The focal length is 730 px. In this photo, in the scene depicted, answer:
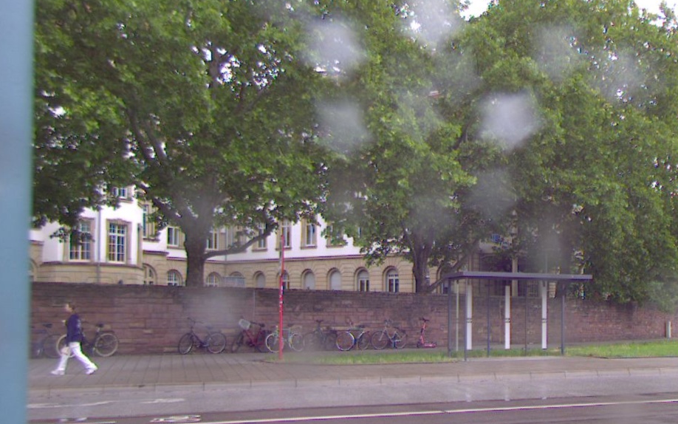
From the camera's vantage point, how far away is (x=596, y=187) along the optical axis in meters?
28.7

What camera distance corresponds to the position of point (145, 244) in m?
59.0

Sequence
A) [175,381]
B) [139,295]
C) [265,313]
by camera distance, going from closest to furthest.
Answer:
1. [175,381]
2. [139,295]
3. [265,313]

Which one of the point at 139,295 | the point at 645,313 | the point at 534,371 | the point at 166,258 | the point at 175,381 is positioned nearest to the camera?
the point at 175,381

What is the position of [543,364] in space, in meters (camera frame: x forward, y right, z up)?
(18.16, 5.27, -3.79)

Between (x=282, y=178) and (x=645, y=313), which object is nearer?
(x=282, y=178)

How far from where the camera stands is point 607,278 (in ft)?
133

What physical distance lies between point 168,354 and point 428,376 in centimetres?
842

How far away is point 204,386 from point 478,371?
6.55m

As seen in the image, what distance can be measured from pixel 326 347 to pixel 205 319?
15.0 ft

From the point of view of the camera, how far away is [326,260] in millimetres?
61509

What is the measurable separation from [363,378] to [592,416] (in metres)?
7.39

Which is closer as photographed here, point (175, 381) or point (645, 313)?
point (175, 381)

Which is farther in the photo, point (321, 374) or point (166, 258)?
point (166, 258)

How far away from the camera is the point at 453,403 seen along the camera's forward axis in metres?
12.4

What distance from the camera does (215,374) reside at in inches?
649

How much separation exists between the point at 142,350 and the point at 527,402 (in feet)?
48.4

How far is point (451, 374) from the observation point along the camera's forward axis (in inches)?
687

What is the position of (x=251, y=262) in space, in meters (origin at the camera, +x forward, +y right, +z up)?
(67.08, -7.76, -4.42)

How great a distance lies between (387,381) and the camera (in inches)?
665

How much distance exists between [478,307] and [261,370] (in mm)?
17728

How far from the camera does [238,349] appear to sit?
24.7m

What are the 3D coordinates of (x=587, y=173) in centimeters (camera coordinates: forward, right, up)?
(2945, 1027, 159)
